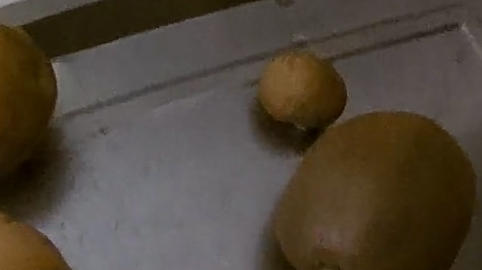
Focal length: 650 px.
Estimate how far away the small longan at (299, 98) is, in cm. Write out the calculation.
Physical size ≈ 2.6 cm
Endpoints: (287, 125), (319, 55)
Apparent size = √((319 − 287)² + (125 − 55)²) = 77 px
Distance from the camera = focal length × physical size / apparent size = 650 × 2.6 / 77 = 21.9 cm
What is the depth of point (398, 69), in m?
0.245
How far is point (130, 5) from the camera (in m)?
0.222
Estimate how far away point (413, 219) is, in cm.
17.8
